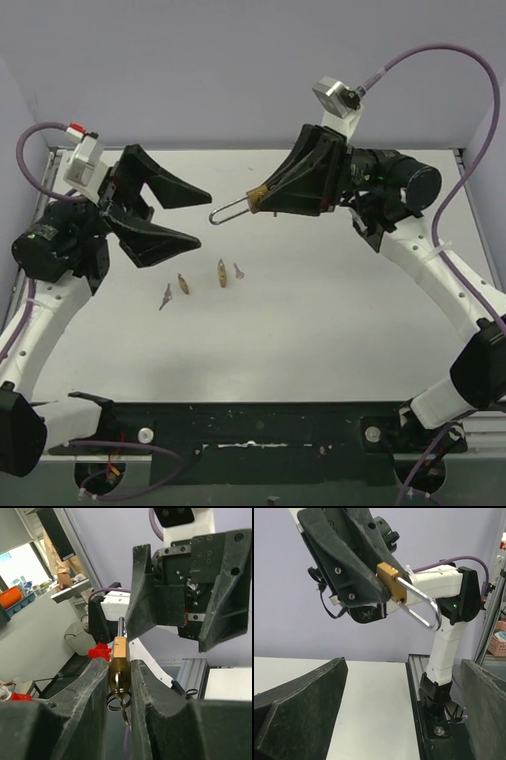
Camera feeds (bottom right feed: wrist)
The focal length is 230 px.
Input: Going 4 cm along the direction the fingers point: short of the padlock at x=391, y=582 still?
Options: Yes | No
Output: Yes
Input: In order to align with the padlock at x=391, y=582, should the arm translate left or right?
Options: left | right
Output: left
